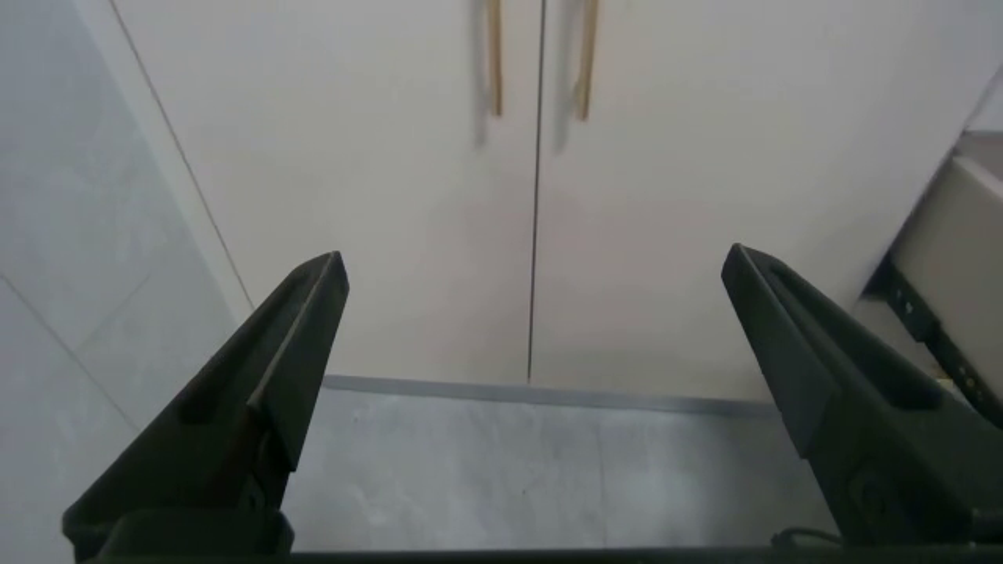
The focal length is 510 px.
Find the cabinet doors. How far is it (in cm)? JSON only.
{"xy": [659, 204], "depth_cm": 54.2}
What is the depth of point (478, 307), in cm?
67.4
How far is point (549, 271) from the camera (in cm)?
62.1
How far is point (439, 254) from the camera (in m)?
0.620
